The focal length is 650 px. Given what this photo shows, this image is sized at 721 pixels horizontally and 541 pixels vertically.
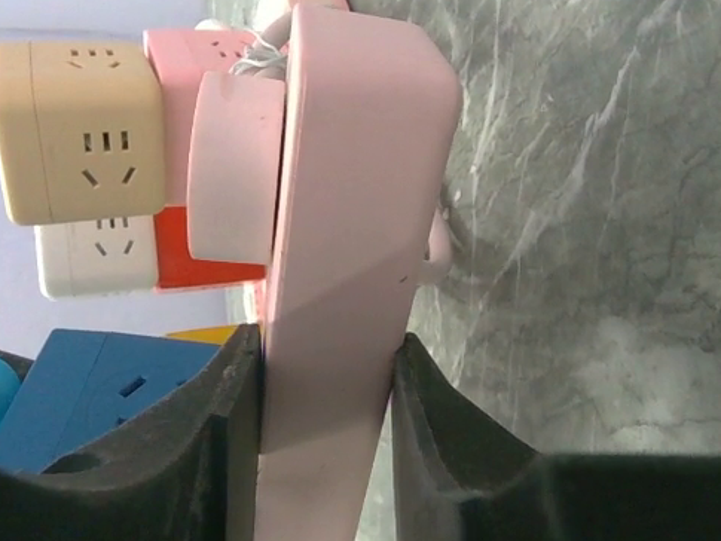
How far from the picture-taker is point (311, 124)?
0.10 meters

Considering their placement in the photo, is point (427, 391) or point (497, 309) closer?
point (427, 391)

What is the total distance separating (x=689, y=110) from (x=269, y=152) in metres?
0.08

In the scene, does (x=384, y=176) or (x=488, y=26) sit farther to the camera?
(x=488, y=26)

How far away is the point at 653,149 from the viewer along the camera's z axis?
133mm

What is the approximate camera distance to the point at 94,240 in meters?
0.33

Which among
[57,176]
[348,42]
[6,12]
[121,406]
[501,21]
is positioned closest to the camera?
[348,42]

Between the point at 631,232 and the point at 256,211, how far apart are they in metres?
0.08

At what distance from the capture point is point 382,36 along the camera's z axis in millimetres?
109

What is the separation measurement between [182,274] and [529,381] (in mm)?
222

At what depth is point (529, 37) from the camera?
16.7 cm

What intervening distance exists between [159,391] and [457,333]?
0.10m

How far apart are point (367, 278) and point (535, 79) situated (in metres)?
0.08

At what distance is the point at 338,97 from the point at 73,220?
0.17m

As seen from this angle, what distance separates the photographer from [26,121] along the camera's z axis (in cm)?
21.8

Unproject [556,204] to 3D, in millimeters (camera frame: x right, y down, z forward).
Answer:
(50, -17, 164)

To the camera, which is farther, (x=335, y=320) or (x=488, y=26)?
(x=488, y=26)

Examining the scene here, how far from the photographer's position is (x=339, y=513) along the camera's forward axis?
149 millimetres

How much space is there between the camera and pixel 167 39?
0.26 metres

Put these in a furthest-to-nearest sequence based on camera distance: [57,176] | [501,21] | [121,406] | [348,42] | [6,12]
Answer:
1. [6,12]
2. [57,176]
3. [501,21]
4. [121,406]
5. [348,42]

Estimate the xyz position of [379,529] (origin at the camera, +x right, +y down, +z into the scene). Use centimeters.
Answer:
(0.9, 12.6, 31.5)

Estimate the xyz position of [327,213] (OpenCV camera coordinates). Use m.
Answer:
(-0.006, -0.010, 0.110)

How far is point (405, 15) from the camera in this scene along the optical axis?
9.37 inches
